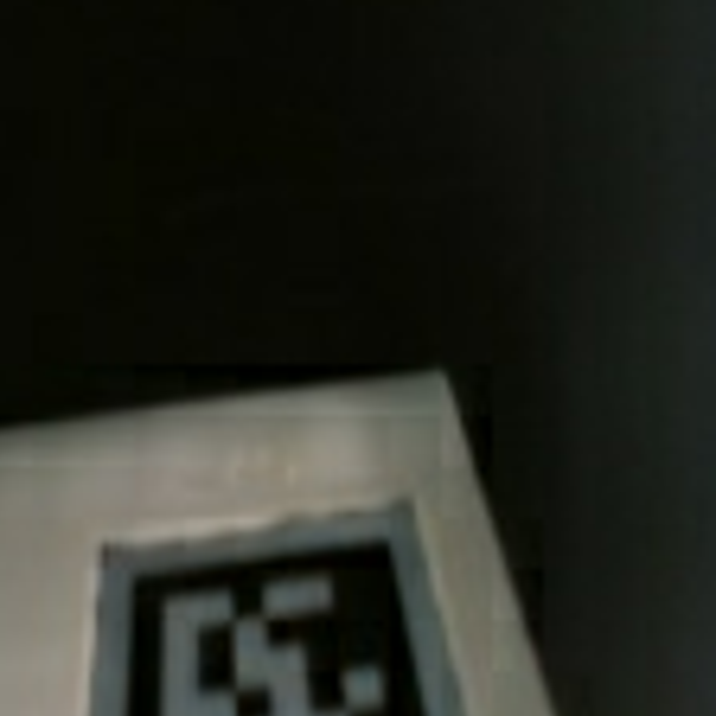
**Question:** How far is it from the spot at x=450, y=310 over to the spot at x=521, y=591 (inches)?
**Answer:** My estimate is 0.8 in.

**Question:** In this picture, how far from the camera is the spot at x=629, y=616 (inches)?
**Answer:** About 4.2 in.

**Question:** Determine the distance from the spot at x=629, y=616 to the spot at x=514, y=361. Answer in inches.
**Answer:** About 0.8 in.

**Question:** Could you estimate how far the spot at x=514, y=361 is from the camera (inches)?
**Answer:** About 3.9 in.

